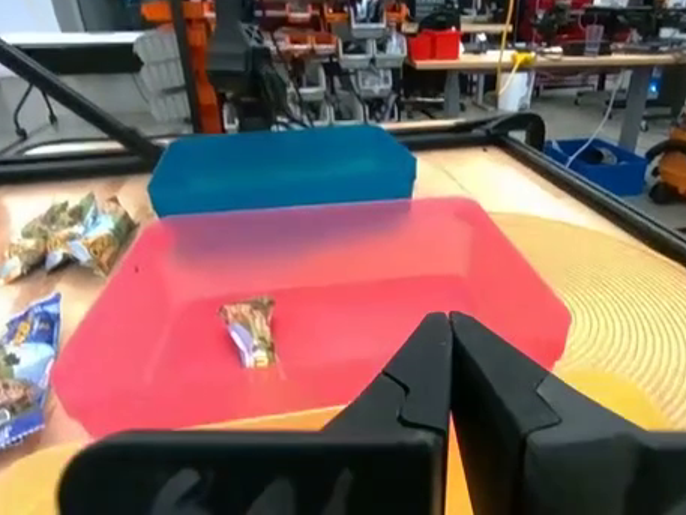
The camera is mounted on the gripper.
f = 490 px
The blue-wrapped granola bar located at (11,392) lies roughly 283 millimetres from the fingertips.
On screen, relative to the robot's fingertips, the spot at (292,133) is higher.
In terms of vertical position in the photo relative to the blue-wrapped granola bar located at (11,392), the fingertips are further up.
